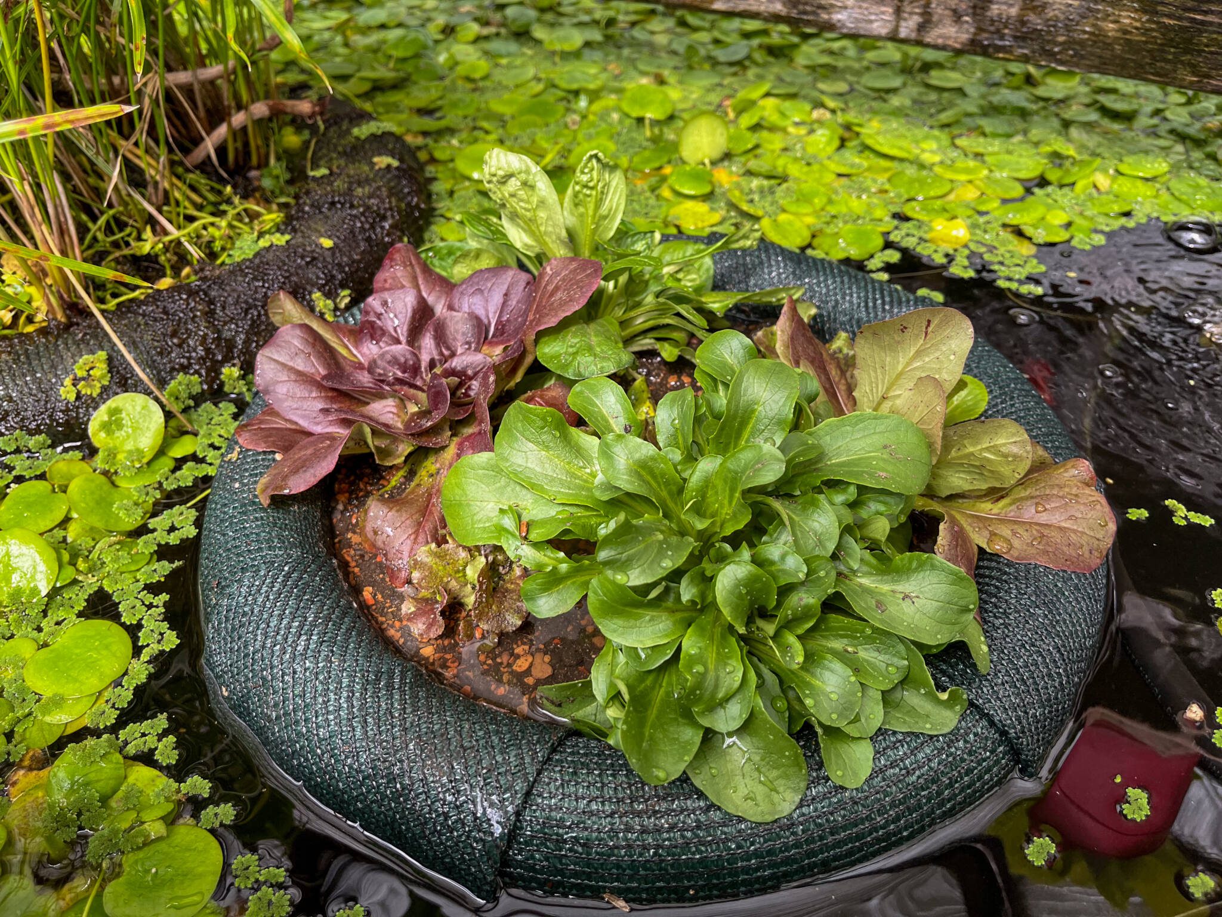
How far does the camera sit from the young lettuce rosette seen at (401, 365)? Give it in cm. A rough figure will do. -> 64 centimetres
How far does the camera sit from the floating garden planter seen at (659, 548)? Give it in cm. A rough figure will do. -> 53 centimetres
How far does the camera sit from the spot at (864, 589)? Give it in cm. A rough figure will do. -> 53 centimetres
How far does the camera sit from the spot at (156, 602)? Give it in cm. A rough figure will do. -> 69 centimetres
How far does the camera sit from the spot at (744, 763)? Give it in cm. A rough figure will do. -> 52 centimetres
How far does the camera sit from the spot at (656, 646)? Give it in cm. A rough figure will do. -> 53 centimetres
